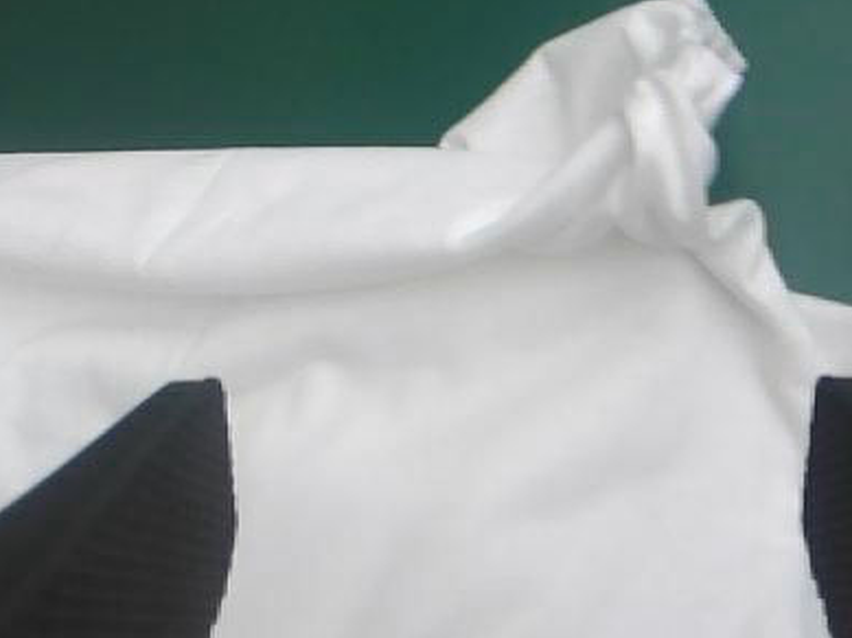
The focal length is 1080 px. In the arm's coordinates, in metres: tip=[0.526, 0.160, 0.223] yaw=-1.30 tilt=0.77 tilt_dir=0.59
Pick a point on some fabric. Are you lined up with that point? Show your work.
Fabric: at (517, 369)
Spot straight below the gripper: (663, 516)
Gap right in the picture: about -0.032 m
Gap up in the picture: about 0.032 m
Picture right, in the arm's axes = (cos(yaw), sin(yaw)) = (cos(-1.30), sin(-1.30)) = (0.267, -0.964)
Picture up, in the arm's axes = (-sin(yaw), cos(yaw)) = (0.964, 0.267)
Move = gap right * picture right + gap up * picture up = -0.032 * (0.267, -0.964) + 0.032 * (0.964, 0.267) = (0.022, 0.039) m
Target = tip + move = (0.526, 0.160) + (0.022, 0.039) = (0.548, 0.199) m
Distance to move = sqrt(0.022^2 + 0.039^2) = 0.045 m
Lined up (within 0.02 m)? 0.045 >= 0.02, so no
